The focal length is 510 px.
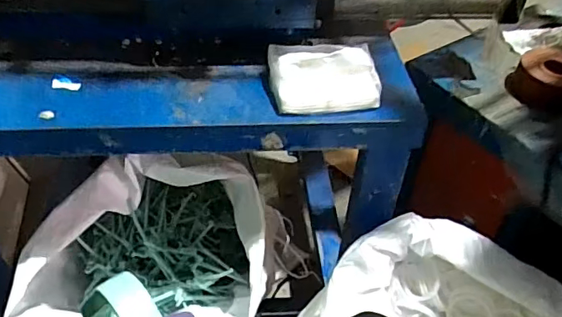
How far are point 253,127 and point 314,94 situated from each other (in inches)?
3.11

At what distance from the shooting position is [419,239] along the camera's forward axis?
0.68 m

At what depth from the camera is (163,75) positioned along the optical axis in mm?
625

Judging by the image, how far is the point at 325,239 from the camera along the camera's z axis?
1064 millimetres

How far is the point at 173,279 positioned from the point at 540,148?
0.58 metres

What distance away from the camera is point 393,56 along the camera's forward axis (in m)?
0.66

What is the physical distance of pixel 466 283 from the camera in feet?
2.41

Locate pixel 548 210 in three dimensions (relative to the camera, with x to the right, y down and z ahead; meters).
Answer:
(0.363, 0.071, 0.688)

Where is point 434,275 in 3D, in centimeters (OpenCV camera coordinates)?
(22.3, 17.0, 73.5)

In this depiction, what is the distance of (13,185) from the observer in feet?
4.11

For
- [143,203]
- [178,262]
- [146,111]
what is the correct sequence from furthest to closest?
[143,203] > [178,262] > [146,111]

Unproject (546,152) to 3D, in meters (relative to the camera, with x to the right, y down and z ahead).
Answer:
(0.337, -0.008, 0.644)

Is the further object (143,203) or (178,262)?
(143,203)

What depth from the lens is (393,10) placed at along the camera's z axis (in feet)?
2.25

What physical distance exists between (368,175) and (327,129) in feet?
0.35

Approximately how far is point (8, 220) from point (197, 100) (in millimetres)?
906

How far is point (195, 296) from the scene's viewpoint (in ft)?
2.81

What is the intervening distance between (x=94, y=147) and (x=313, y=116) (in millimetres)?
251

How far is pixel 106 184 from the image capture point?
82.3cm

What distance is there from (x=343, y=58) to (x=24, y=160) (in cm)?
107.2

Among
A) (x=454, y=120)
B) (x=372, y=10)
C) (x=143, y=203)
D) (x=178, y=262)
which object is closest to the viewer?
(x=372, y=10)

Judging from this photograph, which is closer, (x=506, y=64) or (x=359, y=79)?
(x=359, y=79)

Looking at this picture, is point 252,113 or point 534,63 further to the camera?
point 534,63
